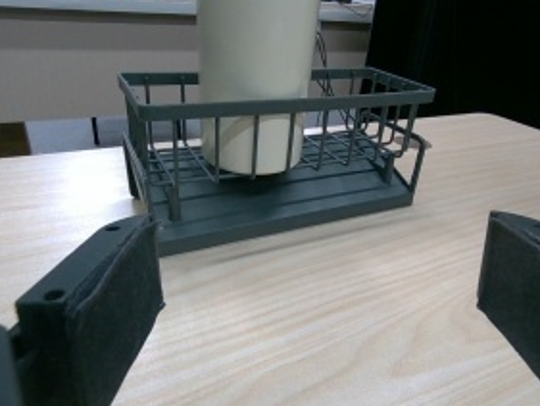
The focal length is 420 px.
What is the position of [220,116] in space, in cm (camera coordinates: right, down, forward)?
(-3.1, -5.4, 26.1)

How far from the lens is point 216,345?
0.729 feet

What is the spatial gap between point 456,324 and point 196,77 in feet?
0.834

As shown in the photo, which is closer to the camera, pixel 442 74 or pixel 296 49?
pixel 296 49

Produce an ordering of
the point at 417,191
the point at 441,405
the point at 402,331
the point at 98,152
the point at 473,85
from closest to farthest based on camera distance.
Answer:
the point at 441,405 < the point at 402,331 < the point at 417,191 < the point at 98,152 < the point at 473,85

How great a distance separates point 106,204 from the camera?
348mm

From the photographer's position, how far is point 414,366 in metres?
0.214

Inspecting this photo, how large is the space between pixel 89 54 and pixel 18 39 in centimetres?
20.1

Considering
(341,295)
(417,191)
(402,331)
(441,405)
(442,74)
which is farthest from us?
(442,74)

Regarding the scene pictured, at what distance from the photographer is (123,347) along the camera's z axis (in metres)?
0.083

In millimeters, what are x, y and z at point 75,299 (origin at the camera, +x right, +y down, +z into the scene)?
(-31, 15, 67)

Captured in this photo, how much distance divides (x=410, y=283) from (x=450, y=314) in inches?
1.31

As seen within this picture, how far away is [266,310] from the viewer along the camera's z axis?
9.73 inches

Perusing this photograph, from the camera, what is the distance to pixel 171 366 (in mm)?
209

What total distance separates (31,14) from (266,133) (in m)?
1.347

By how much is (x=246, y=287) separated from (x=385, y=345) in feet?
0.297

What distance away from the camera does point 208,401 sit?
0.633ft

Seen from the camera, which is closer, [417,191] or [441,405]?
[441,405]

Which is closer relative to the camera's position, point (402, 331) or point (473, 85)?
point (402, 331)

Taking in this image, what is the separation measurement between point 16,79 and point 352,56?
4.173 ft

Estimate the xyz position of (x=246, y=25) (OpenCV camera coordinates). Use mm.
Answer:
(-13, -106, 251)

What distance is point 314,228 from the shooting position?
332 millimetres

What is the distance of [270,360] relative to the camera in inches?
8.46
